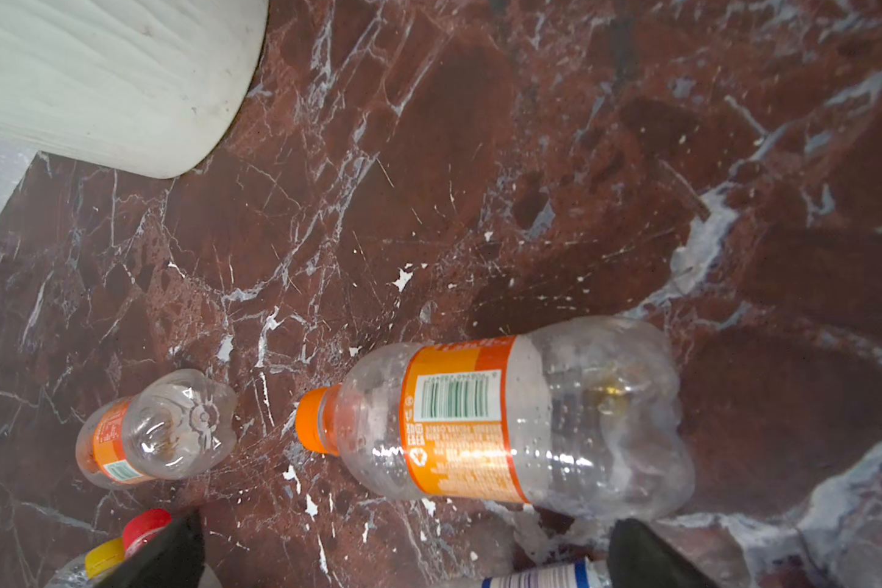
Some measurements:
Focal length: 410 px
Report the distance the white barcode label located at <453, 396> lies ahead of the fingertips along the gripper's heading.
5.4 cm along the approach axis.
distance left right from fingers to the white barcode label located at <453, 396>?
Probably 2.1 cm to the right.
